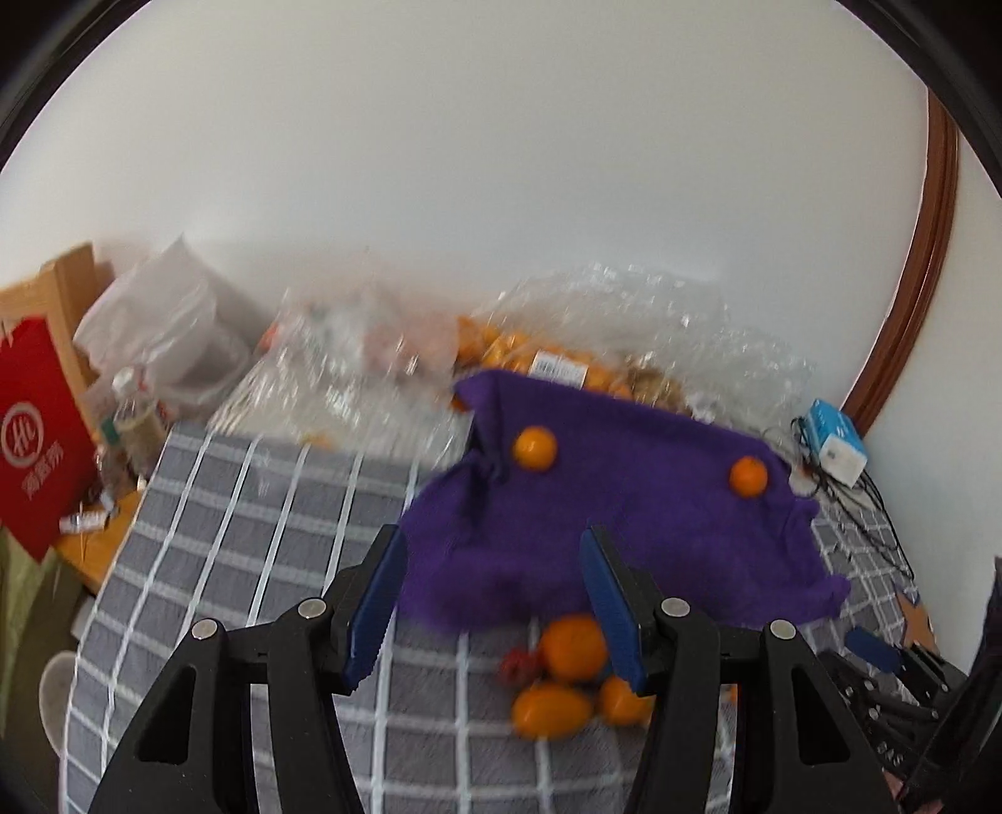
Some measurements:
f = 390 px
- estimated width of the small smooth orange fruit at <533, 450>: 0.03 metres
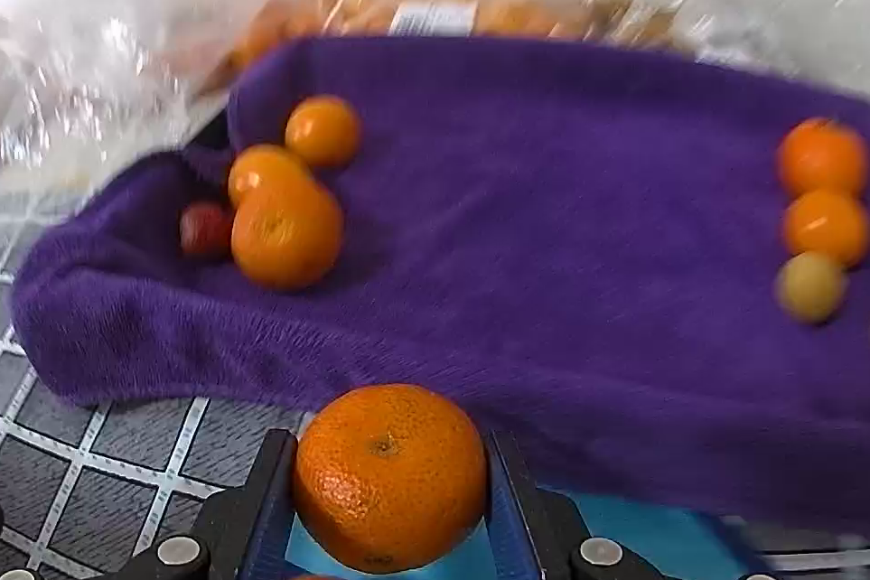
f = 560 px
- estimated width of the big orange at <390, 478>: 0.04 metres
